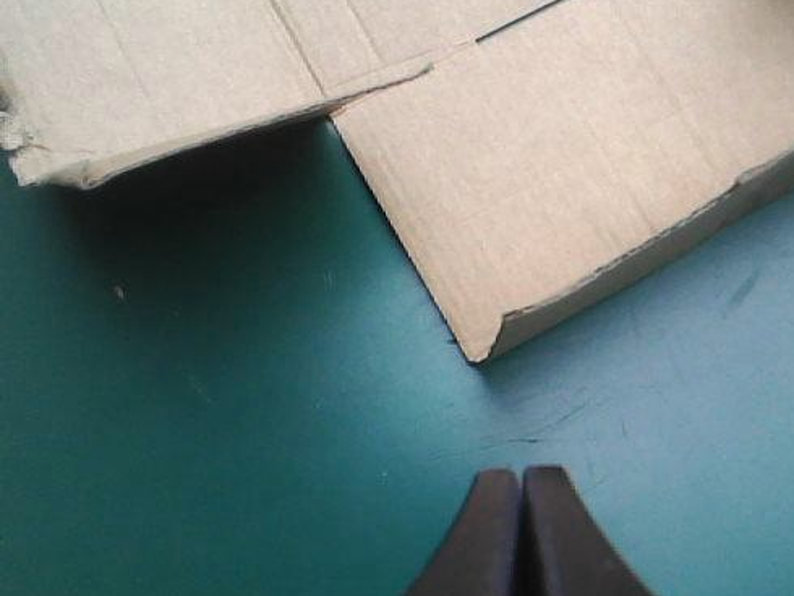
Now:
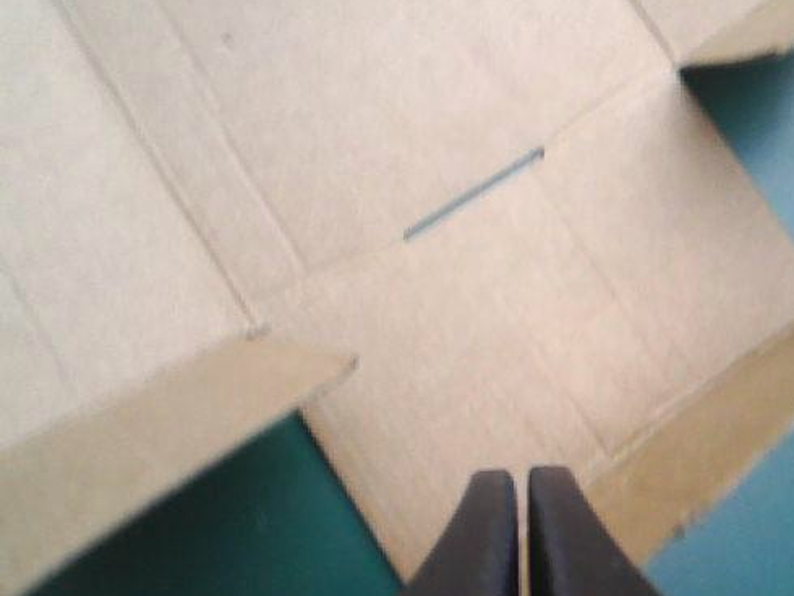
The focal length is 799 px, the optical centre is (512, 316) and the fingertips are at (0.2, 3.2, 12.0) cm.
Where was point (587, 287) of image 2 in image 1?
[651, 97]
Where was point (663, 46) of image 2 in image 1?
out of view
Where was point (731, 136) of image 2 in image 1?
out of view
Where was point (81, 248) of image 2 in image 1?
[179, 18]
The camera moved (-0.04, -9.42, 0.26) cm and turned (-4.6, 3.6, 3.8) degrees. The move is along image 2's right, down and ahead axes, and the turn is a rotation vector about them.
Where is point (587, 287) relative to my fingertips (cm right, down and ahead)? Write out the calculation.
In image 1: (651, 97)
Lens distortion: small
Corrected for the turn = (651, 97) rotated by (4.6, -3.6, -3.8) degrees = (586, 21)
Shift in y = 21 − 287 = -266 px
Pixels from centre = 21 − 316 = -295 px
Depth = (focal length × move down − pixels from centre × move ahead) ÷ shift = (799 × (-9.42) − (-295) × 0.26) ÷ (-266) = (-7526.58 − (-76.7)) ÷ (-266) = -7449.88 ÷ (-266) = 28.0 cm
Right of the camera = (x − centre x) × depth ÷ focal length = (587 − 512) × 28.0 ÷ 799 = 2.6 cm
Down from the camera = (y − centre y) × depth ÷ focal length = (287 − 316) × 28.0 ÷ 799 = -1.0 cm
Offset = (right, down, depth) − fingertips = (2.6, -1.0, 28.0) − (0.2, 3.2, 12.0) = (2.4, -4.2, 16.0) cm
Is that point where the fingertips would close? no
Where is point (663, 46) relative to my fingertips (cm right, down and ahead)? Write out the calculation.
In image 1: out of view, so can't triangulate
Depth ≈ 29.8 cm
Right of the camera = (x − centre x) × depth ÷ focal length = (663 − 512) × 29.8 ÷ 799 = 5.6 cm
Down from the camera = (y − centre y) × depth ÷ focal length = (46 − 316) × 29.8 ÷ 799 = -10.1 cm
Offset = (right, down, depth) − fingertips = (5.6, -10.1, 29.8) − (0.2, 3.2, 12.0) = (5.4, -13.3, 17.8) cm
Is that point where the fingertips would close? no
